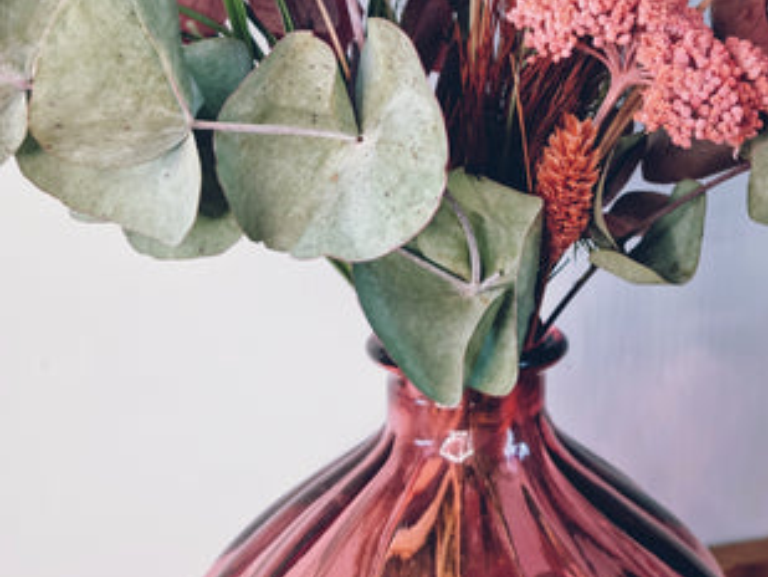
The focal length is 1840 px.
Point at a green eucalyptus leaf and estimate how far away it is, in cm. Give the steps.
Position in the image: (334, 147)
Edge pixels: (232, 207), (431, 90)
Apparent size = sqrt((431 - 232)^2 + (207 - 90)^2) = 231 px
True size: about 5.3 cm
Depth = focal length * true size / apparent size = 1840 * 5.3 / 231 = 42.2 cm
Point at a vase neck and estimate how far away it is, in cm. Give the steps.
Position in the image: (475, 414)
Edge pixels: (388, 429), (543, 399)
Apparent size = sqrt((543 - 388)^2 + (429 - 399)^2) = 158 px
True size: about 4.1 cm
Depth = focal length * true size / apparent size = 1840 * 4.1 / 158 = 47.7 cm
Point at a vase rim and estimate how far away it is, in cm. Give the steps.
Position in the image: (528, 356)
Edge pixels: (369, 354), (565, 351)
Apparent size = sqrt((565 - 369)^2 + (354 - 351)^2) = 196 px
True size: about 5.1 cm
Depth = focal length * true size / apparent size = 1840 * 5.1 / 196 = 47.9 cm
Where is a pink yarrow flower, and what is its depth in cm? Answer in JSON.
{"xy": [652, 53], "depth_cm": 41.7}
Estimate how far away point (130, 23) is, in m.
0.41
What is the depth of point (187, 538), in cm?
63.1
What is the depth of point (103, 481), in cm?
61.9
